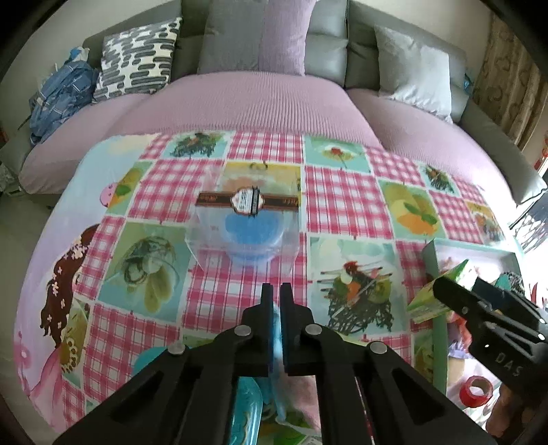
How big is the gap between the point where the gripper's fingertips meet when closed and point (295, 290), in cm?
8.5

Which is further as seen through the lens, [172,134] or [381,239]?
[172,134]

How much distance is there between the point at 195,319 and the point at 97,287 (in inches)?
5.58

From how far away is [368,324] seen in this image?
0.622 ft

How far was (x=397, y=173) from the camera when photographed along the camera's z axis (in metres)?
0.33

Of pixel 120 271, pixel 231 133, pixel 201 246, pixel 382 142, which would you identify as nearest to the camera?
pixel 201 246

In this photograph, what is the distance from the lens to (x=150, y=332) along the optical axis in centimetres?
17.1

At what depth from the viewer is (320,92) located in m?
0.53

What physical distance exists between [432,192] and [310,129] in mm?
276

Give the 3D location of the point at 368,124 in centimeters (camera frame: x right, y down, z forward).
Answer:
(26.4, -31.0, 48.3)

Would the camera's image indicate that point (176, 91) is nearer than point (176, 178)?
No

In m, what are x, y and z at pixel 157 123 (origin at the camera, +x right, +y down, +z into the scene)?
(-0.277, -0.270, 0.396)

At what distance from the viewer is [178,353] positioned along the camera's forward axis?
0.06m

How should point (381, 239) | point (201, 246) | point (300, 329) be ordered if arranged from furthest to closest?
point (381, 239) → point (201, 246) → point (300, 329)

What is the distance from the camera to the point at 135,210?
24.9cm

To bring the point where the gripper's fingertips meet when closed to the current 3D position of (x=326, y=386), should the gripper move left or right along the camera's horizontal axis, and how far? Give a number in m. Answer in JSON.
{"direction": "right", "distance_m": 0.017}

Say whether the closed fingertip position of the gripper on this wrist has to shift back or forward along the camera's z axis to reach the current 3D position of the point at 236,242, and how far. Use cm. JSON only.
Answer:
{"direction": "forward", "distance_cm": 4.9}

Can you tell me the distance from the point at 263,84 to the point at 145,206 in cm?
51.5

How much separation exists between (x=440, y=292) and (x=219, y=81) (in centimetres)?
75.6

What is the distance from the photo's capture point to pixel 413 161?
1.166ft

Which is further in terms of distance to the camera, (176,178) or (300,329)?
(176,178)

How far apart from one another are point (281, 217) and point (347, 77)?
0.90 meters

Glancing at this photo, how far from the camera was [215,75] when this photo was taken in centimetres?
57.9

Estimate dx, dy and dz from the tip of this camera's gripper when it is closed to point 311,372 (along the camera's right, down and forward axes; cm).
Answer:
(1.5, 1.8, -6.3)

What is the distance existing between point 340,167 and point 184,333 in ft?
1.04

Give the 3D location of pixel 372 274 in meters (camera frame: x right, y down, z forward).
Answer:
(0.115, 0.045, 0.221)

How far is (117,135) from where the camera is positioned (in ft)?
1.24
